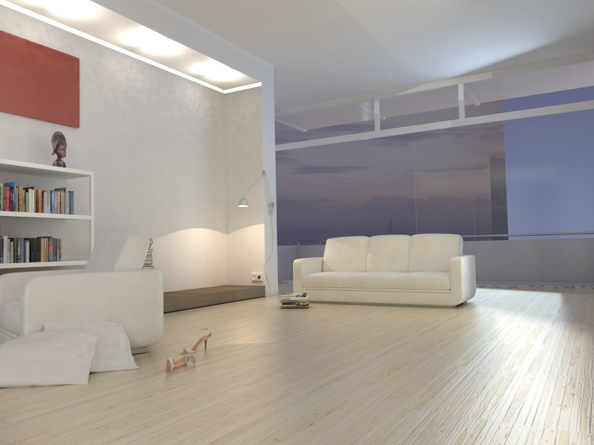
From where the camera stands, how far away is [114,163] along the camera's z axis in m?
6.20

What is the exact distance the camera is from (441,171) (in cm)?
898

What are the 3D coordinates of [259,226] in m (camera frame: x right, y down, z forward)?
(-0.56, 0.07, 7.72)

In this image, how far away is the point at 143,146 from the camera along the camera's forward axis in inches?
261

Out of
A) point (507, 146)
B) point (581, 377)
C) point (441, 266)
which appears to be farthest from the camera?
point (507, 146)

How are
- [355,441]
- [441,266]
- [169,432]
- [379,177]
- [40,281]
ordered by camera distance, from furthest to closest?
[379,177] → [441,266] → [40,281] → [169,432] → [355,441]

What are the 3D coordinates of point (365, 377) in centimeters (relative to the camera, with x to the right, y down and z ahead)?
(37, 84, 279)

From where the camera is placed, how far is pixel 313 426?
6.68ft

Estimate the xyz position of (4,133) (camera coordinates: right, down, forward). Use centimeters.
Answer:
(-287, -88, 506)

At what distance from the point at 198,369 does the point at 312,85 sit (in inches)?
273

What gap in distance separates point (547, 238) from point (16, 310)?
24.7 feet

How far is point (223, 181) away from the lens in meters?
8.01

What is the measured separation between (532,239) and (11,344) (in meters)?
7.57

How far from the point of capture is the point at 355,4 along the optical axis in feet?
20.0

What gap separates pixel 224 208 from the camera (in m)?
8.00

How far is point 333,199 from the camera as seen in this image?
14457 millimetres

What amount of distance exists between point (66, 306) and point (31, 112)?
9.77ft

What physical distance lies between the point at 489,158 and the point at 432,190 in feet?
3.56

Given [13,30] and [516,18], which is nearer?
[13,30]

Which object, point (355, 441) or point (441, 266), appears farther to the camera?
point (441, 266)

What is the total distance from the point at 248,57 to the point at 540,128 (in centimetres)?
473

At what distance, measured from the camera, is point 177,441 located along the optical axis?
191 centimetres

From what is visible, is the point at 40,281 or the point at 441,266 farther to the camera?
the point at 441,266
